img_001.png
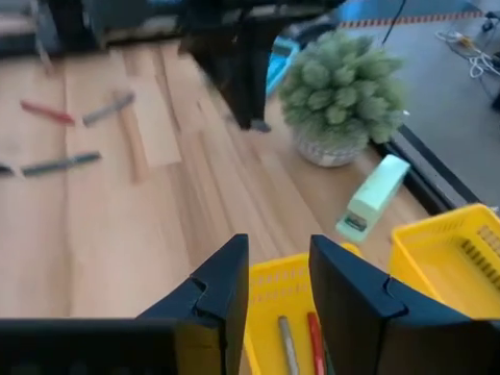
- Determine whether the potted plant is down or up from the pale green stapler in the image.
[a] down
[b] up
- b
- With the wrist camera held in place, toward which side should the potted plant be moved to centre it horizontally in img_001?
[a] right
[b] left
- b
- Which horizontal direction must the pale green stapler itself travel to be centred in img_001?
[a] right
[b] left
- b
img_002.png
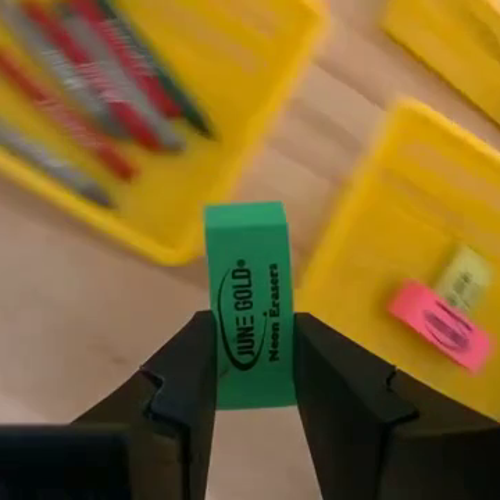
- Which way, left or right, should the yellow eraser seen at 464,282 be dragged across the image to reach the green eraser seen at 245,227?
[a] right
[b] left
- b
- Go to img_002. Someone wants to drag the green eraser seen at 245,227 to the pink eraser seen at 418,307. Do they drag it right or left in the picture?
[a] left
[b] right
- b
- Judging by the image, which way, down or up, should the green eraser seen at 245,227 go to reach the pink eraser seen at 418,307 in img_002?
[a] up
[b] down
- b
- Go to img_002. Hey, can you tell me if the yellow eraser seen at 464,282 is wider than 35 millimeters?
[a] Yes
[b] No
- b
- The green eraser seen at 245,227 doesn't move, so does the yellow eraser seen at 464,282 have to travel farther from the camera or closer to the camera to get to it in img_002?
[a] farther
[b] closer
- b
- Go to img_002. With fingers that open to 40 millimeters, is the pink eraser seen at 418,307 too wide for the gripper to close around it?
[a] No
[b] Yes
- a
